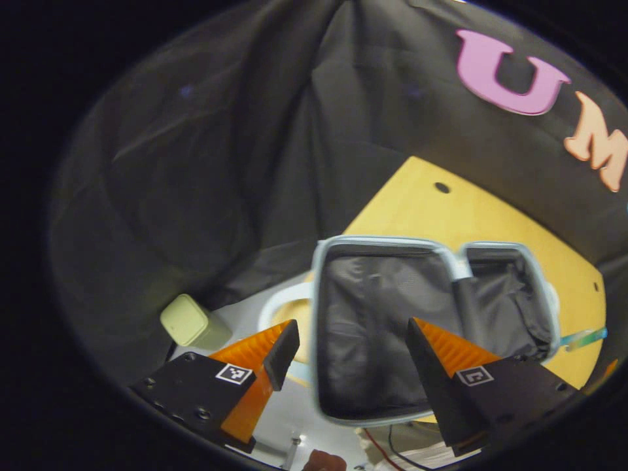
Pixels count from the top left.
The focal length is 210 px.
straight-line distance the small pale green block at (189,320) to the spot at pixel (366,316) = 70.7 centimeters
depth at the small pale green block at (189,320) = 62.5 centimeters
the spot at pixel (366,316) or the spot at pixel (261,306) in front = The spot at pixel (366,316)
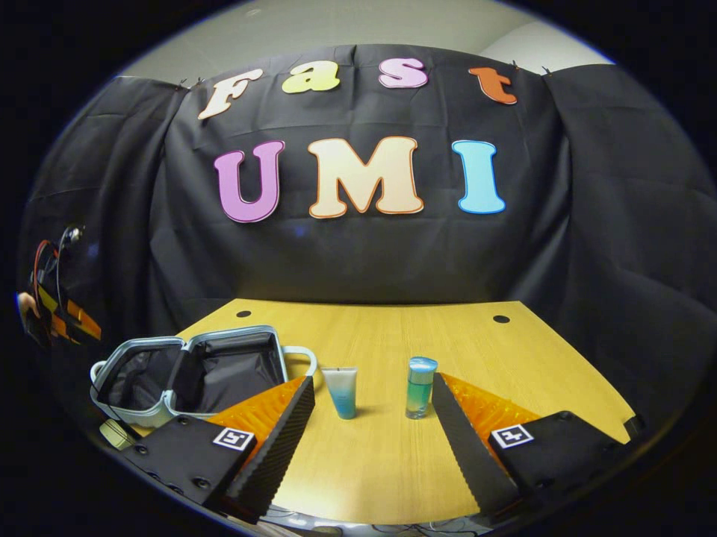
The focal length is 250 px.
straight-line distance the small bottle at (420,386) to the tube at (342,391) = 11.7 centimeters
depth at the spot at pixel (537,306) = 77.7 centimeters
